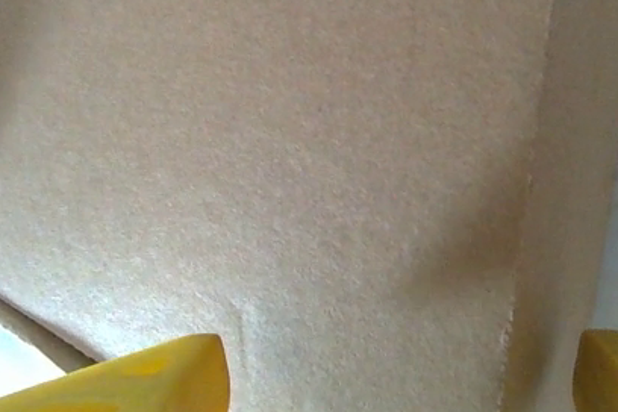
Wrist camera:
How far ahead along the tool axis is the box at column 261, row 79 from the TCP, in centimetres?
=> roughly 1.8 centimetres
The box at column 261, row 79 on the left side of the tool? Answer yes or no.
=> yes
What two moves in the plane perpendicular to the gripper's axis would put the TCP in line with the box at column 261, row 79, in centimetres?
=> left by 2.1 centimetres and up by 4.1 centimetres
